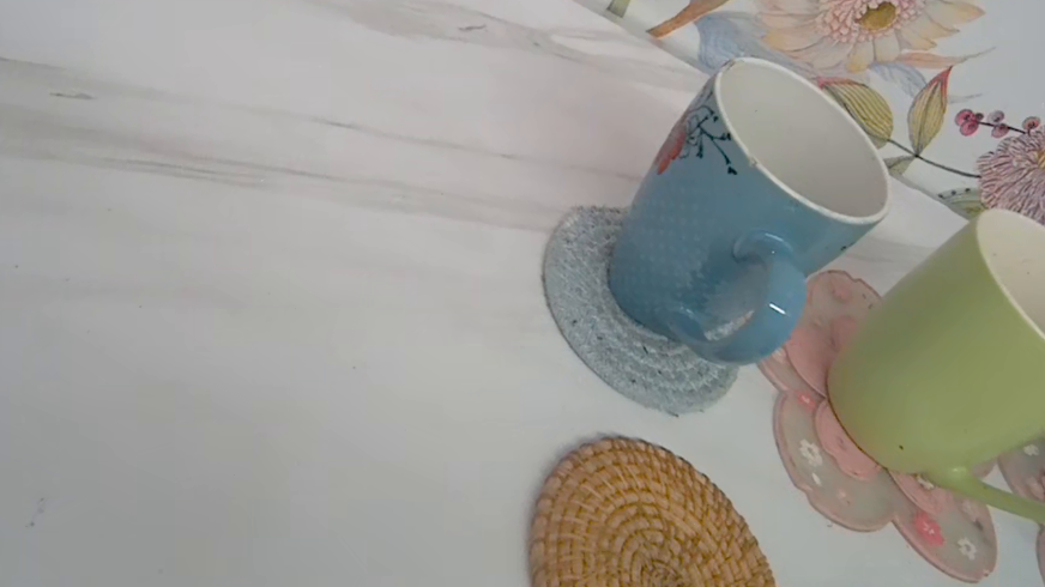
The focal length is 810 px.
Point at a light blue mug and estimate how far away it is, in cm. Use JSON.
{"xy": [767, 183], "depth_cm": 29.3}
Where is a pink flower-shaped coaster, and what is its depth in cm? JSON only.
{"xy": [863, 498], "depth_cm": 37.0}
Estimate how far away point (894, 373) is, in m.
0.361
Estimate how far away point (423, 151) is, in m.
0.396
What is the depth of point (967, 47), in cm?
54.9
